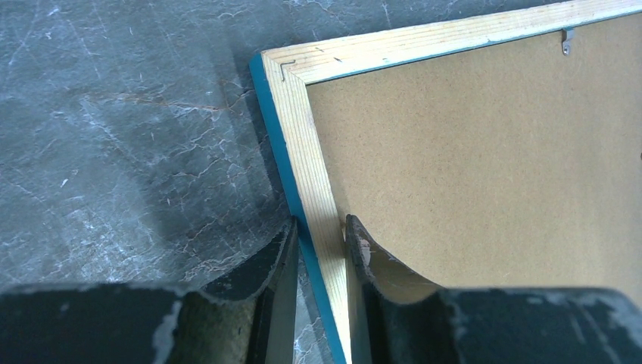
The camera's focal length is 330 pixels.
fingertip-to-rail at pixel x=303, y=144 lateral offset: left by 7mm
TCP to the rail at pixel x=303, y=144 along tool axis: 17mm
